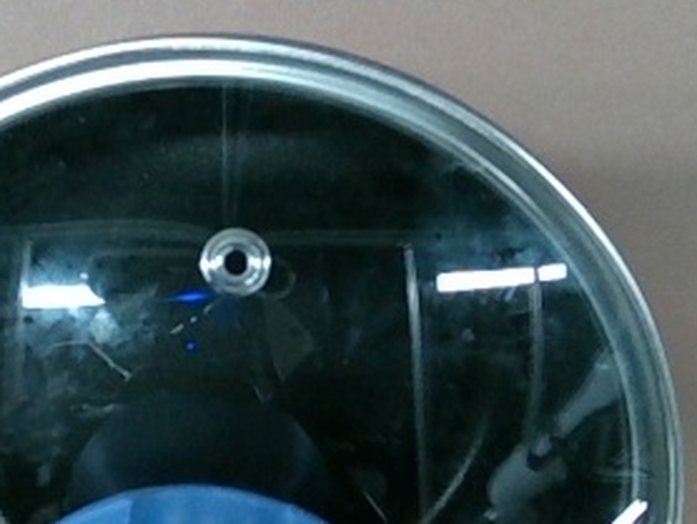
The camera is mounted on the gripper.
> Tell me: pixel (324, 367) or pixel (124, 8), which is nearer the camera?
Pixel (324, 367)
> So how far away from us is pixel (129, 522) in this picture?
12.6 centimetres
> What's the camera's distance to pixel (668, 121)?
26.1 centimetres
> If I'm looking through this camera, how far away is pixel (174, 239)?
16.0 centimetres
